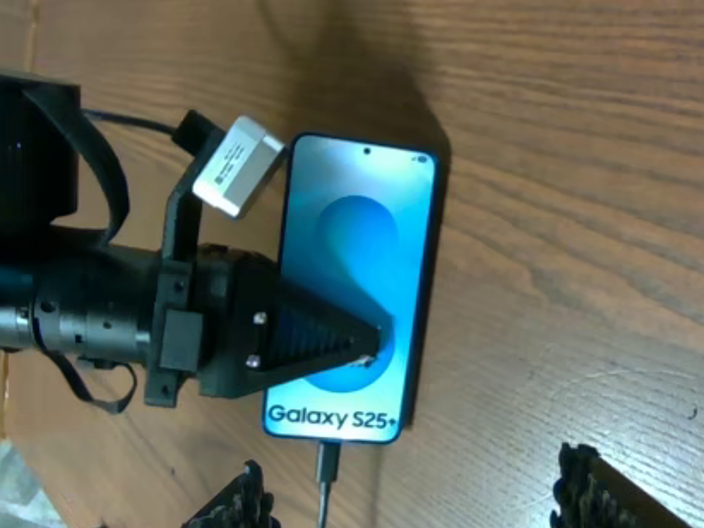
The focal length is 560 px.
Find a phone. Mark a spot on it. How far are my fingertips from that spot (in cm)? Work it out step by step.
Where the fingertips would meet: at (396, 510), depth ≈ 9.5 cm
Phone: at (358, 230), depth ≈ 27.5 cm
Forward = object depth − fingertip depth = 27.5 − 9.5 = 18.0 cm
Right of the fingertips ≈ -1.9 cm
Down from the fingertips ≈ -7.2 cm
Total distance = √(forward² + right² + down²) = √(18.0² + (-1.9)² + (-7.2)²) = 19.5 cm
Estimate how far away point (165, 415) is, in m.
0.49
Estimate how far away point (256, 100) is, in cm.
39.4
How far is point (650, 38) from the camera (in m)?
0.22
